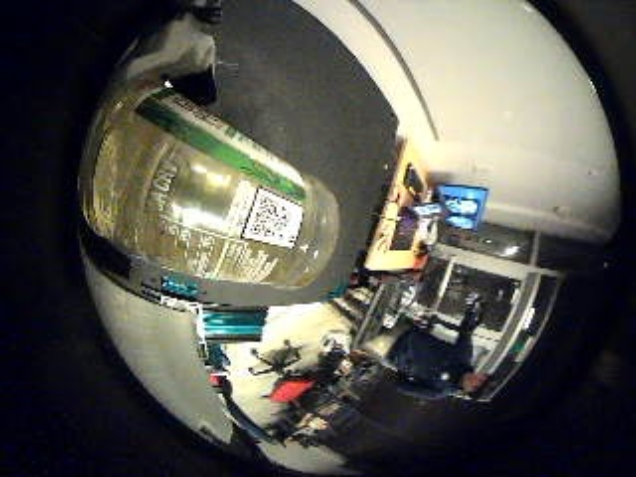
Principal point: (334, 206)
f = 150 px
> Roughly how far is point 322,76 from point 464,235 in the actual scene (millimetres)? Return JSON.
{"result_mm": 4770}
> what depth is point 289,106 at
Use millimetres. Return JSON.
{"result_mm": 335}
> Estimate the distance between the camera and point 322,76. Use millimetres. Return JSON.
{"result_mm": 388}
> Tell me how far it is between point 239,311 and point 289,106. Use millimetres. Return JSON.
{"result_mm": 642}
